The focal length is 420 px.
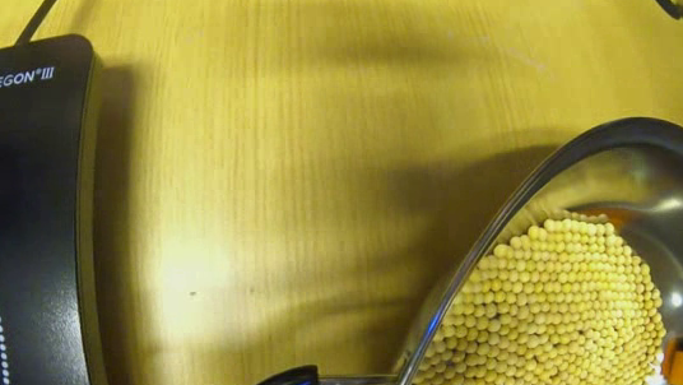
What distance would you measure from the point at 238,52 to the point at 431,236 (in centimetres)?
13.6

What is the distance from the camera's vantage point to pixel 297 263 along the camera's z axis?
6.66 inches

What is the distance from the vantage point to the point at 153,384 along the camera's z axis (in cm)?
14.4

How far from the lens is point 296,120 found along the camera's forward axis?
7.20 inches

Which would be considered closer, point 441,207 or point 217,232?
point 217,232

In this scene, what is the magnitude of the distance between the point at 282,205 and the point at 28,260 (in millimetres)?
105

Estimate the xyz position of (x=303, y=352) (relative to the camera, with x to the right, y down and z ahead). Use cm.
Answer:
(-1.5, 7.7, 16.1)

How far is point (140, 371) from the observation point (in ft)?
0.472

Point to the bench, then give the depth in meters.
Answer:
[280, 144], 0.179 meters

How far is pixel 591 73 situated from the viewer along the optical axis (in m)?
0.235

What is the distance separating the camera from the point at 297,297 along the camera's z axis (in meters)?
0.166

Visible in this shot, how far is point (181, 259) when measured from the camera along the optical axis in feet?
0.523

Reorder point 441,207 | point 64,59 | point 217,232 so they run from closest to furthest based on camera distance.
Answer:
point 64,59
point 217,232
point 441,207

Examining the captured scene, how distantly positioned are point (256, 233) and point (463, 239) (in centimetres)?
9.6

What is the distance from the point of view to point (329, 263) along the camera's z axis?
172 mm

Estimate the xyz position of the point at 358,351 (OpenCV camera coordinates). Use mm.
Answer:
(9, 78, 166)

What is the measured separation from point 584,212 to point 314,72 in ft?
0.540

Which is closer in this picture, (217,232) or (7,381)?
(7,381)
